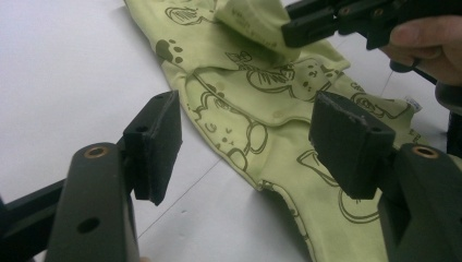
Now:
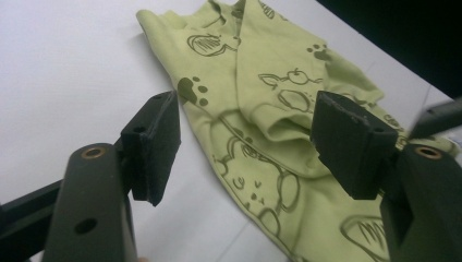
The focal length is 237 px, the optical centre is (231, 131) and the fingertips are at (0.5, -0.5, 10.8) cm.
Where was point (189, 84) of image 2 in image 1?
[166, 45]
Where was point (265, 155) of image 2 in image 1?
[236, 108]
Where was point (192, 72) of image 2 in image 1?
[168, 36]
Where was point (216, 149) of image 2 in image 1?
[190, 100]
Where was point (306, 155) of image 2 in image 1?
[274, 109]
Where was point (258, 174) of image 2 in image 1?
[229, 122]
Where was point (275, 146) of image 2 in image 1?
[245, 101]
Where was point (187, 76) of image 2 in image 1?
[164, 39]
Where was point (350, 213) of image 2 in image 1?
[307, 149]
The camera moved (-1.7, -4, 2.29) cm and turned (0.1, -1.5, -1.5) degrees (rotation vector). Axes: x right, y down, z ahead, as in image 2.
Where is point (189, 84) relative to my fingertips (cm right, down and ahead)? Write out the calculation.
In image 1: (166, 45)
Lens distortion: small
Corrected for the turn = (166, 45) rotated by (-0.1, 1.5, 1.5) degrees = (175, 44)
Parallax in y = 44 − 84 = -40 px
Pixels from centre = 44 − 131 = -87 px
Depth = (focal length × move down − pixels from centre × move ahead) ÷ parallax = (237 × (-4) − (-87) × 2.29) ÷ (-40) = (-948 − (-199.23)) ÷ (-40) = -748.77 ÷ (-40) = 18.7 cm
Right of the camera = (x − centre x) × depth ÷ focal length = (189 − 231) × 18.7 ÷ 237 = -3.3 cm
Down from the camera = (y − centre y) × depth ÷ focal length = (84 − 131) × 18.7 ÷ 237 = -3.7 cm
From the fingertips = (right, down, depth) − fingertips = (-3.3, -3.7, 18.7) − (0.5, -0.5, 10.8) = (-3.8, -3.2, 7.9) cm
Between the fingers? no
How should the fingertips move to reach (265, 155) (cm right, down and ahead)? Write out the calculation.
In image 1: (236, 108)
Lens distortion: small
Corrected for the turn = (236, 108) rotated by (-0.1, 1.5, 1.5) degrees = (243, 109)
Parallax in y = 109 − 155 = -46 px
Pixels from centre = 109 − 131 = -22 px
Depth = (focal length × move down − pixels from centre × move ahead) ÷ parallax = (237 × (-4) − (-22) × 2.29) ÷ (-46) = (-948 − (-50.38)) ÷ (-46) = -897.62 ÷ (-46) = 19.5 cm
Right of the camera = (x − centre x) × depth ÷ focal length = (265 − 231) × 19.5 ÷ 237 = 2.8 cm
Down from the camera = (y − centre y) × depth ÷ focal length = (155 − 131) × 19.5 ÷ 237 = 2.0 cm
From the fingertips = (right, down, depth) − fingertips = (2.8, 2.0, 19.5) − (0.5, -0.5, 10.8) = (2.3, 2.5, 8.7) cm
Between the fingers? no
